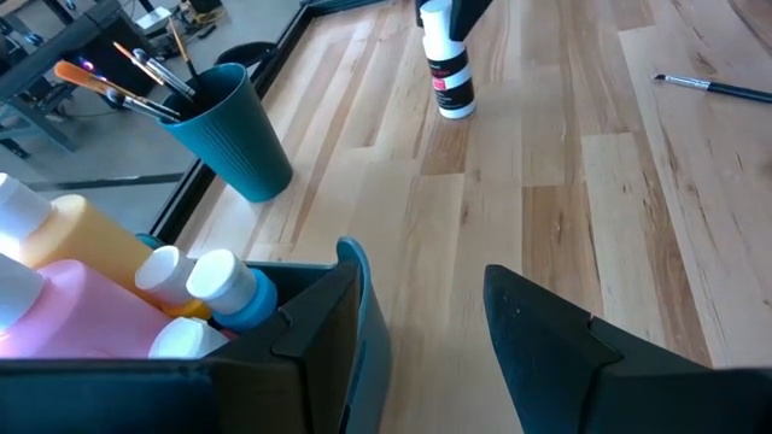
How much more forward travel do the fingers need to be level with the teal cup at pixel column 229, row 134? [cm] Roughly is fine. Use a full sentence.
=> To be level with the teal cup at pixel column 229, row 134, the gripper must still advance 22 centimetres.
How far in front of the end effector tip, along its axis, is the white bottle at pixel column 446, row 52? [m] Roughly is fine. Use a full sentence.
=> The forward distance from the fingertips along the gripper's pointing direction to the white bottle at pixel column 446, row 52 is 0.24 metres.
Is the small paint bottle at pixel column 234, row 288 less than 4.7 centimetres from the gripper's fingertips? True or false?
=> false
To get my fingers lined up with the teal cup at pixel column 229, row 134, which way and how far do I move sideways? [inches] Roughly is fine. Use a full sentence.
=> Centering the tool tip on the teal cup at pixel column 229, row 134 calls for a sideways translation of 5 inches left.
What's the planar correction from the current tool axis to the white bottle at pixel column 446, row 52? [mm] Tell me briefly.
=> You'd move 36 millimetres right and 75 millimetres up.
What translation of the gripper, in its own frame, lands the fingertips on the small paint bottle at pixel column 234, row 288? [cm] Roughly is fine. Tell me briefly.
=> You'd move 8 centimetres left, 4 centimetres down and 7 centimetres forward.
